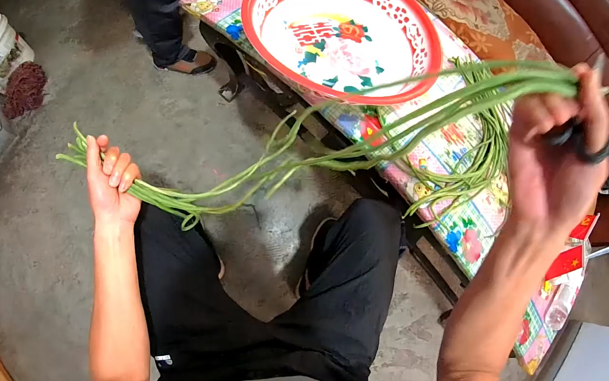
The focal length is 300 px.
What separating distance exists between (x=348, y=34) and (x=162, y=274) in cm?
58.4

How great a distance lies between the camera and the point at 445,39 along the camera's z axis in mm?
622

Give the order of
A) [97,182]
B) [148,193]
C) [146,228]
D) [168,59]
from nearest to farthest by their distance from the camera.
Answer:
1. [97,182]
2. [148,193]
3. [146,228]
4. [168,59]

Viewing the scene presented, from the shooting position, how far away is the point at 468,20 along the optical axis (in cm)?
83.4

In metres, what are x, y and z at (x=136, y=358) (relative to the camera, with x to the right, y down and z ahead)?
(-0.230, 0.228, 0.313)

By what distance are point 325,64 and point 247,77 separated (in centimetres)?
42.2

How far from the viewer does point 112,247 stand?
0.341m

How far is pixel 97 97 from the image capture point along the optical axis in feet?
3.170

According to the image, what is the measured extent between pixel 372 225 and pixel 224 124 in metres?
0.705

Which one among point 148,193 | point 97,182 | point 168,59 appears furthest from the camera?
point 168,59

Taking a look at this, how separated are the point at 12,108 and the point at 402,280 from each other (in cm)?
179.7

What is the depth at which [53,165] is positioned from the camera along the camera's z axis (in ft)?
2.862

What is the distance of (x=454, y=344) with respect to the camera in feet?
0.943

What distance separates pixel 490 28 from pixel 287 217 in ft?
3.533

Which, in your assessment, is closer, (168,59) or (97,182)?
(97,182)

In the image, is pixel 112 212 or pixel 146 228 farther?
pixel 146 228

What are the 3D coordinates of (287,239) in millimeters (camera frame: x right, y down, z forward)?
(-55, 164, 981)

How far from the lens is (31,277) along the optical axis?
785 millimetres

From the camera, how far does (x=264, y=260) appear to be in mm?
960

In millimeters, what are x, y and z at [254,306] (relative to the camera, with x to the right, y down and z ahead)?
(-166, 390, 940)

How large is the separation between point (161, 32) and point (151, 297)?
2.565 ft

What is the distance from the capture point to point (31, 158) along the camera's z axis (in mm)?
850
